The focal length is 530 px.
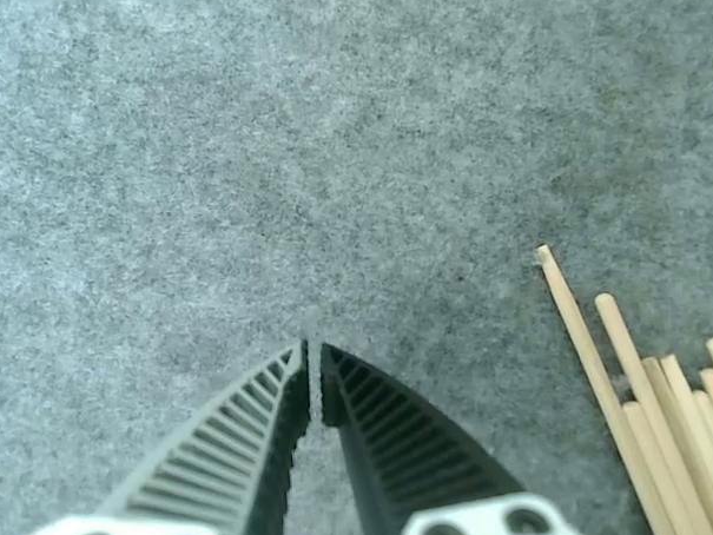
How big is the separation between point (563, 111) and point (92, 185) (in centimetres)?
16.3

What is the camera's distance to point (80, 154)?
180 millimetres

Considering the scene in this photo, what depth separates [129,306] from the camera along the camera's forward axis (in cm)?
17.6

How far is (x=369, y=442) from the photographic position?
9.4 cm

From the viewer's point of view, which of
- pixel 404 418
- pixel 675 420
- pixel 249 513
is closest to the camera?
pixel 249 513

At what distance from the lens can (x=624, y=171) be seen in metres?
0.184

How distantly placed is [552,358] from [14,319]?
0.584 feet

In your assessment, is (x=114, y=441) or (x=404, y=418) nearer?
(x=404, y=418)

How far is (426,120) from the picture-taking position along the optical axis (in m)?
0.183

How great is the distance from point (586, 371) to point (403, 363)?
6.0 centimetres

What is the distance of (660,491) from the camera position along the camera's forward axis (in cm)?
16.8

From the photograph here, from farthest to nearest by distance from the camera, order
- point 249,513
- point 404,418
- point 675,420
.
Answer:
point 675,420, point 404,418, point 249,513

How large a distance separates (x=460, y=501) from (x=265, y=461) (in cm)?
3.2

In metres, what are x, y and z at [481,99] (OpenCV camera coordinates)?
(0.043, -0.058, 0.185)

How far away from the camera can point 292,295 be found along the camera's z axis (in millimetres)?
178

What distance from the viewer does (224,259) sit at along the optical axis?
17.8 cm

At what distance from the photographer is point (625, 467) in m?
0.175

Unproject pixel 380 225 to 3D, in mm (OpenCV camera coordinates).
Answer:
(8, -14, 180)

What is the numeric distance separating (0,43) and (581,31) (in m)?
0.203

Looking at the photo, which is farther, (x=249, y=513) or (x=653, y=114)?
(x=653, y=114)

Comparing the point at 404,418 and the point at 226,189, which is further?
the point at 226,189

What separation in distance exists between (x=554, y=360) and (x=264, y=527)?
125 millimetres

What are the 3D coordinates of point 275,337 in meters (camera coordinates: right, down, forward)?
(-0.027, 0.023, 0.176)
